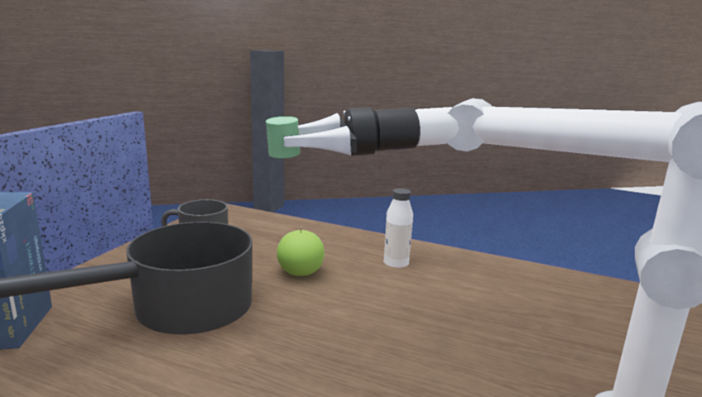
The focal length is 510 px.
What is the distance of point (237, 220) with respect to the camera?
1.07 m

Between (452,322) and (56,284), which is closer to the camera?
(56,284)

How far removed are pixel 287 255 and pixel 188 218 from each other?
0.653 feet

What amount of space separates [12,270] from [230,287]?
25.8 cm

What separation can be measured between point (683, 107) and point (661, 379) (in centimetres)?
25.2

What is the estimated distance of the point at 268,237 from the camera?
0.99m

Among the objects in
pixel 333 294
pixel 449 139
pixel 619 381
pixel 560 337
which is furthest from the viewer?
pixel 333 294

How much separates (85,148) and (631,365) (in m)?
1.04

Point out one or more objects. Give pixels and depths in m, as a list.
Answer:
- cylinder (278, 135): 0.573 m
- bottle (398, 229): 0.863 m
- pot (170, 289): 0.645 m

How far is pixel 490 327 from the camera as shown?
717mm

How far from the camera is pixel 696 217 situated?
0.42 meters

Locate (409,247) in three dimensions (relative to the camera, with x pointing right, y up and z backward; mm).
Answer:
(102, -86, -886)

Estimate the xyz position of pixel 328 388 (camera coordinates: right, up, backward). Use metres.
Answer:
(-0.026, -0.218, -0.581)

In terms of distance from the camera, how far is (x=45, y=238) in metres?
1.01

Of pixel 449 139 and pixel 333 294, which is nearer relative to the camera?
pixel 449 139

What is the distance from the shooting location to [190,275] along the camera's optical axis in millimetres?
642

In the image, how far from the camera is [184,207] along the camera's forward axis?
92.0cm

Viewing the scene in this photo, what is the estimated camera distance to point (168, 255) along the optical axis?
2.577 feet
